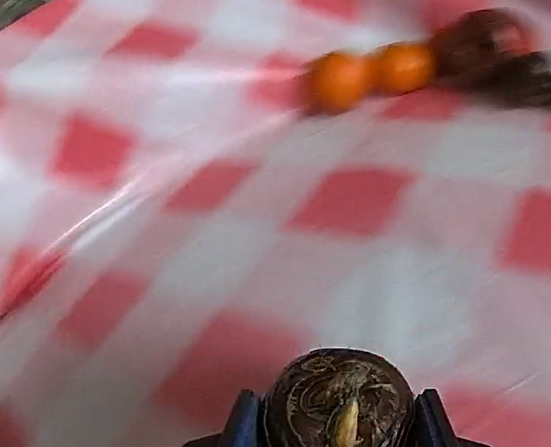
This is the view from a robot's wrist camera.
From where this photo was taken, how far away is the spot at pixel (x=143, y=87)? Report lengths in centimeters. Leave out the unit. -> 31.8
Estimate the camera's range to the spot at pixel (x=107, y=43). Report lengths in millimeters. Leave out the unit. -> 327
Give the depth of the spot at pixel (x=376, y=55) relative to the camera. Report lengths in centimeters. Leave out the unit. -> 31.3
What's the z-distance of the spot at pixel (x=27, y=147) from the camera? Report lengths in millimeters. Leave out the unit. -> 308
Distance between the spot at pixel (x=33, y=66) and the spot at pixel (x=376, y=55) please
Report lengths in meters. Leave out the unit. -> 0.247
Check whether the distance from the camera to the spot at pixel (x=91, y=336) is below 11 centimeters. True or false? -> False.
